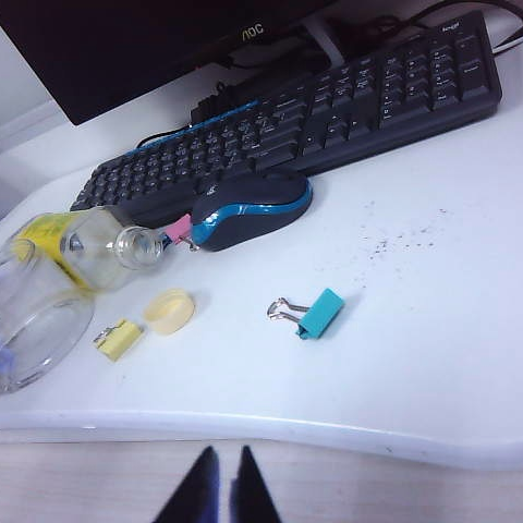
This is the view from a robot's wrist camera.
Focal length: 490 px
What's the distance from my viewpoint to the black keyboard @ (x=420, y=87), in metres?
approx. 0.364 metres
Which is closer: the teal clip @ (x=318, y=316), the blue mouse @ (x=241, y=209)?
the teal clip
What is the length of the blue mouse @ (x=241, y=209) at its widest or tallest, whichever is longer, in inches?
approx. 3.6 inches
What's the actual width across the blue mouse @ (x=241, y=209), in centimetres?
approx. 4.5 centimetres
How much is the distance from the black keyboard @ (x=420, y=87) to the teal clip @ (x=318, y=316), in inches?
approx. 8.3 inches
